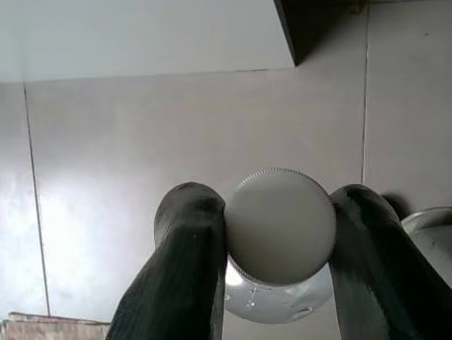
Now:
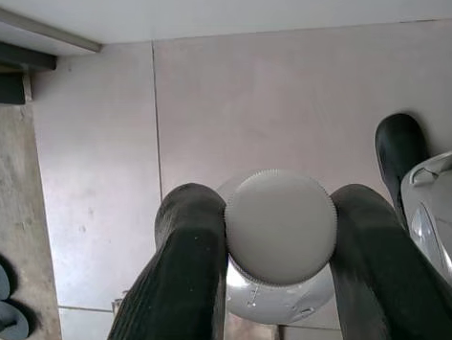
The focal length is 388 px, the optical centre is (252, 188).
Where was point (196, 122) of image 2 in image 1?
[65, 158]
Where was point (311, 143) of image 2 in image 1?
[165, 180]
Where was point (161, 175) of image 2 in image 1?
[38, 206]
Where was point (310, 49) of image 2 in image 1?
[160, 94]
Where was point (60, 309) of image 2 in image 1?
out of view
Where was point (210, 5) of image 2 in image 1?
[36, 63]
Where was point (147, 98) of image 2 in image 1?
[22, 134]
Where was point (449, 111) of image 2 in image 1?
[284, 154]
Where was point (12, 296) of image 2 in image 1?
out of view
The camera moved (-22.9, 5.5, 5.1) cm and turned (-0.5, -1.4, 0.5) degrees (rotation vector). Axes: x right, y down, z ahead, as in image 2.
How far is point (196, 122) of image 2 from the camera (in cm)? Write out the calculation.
Same point in image 1: (65, 158)
Lens distortion: small
Corrected for the turn = (65, 158) rotated by (0.5, 1.4, -0.5) degrees = (76, 157)
Parallax in x = 76 - 196 = -120 px
Pixels from centre = 76 - 252 = -176 px
Depth = (focal length × move right - pixels from centre × move ahead) / parallax = (388 × (-22.9) - (-176) × 5.1) / (-120) = (-8885.2 - (-897.6)) / (-120) = -7987.6 / (-120) = 66.6 cm
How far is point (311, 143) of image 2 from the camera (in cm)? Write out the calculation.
Same point in image 1: (165, 180)
Lens distortion: small
Corrected for the turn = (165, 180) rotated by (0.5, 1.4, -0.5) degrees = (175, 177)
Parallax in x = 175 - 311 = -136 px
Pixels from centre = 175 - 252 = -77 px
Depth = (focal length × move right - pixels from centre × move ahead) / parallax = (388 × (-22.9) - (-77) × 5.1) / (-136) = (-8885.2 - (-392.7)) / (-136) = -8492.5 / (-136) = 62.4 cm
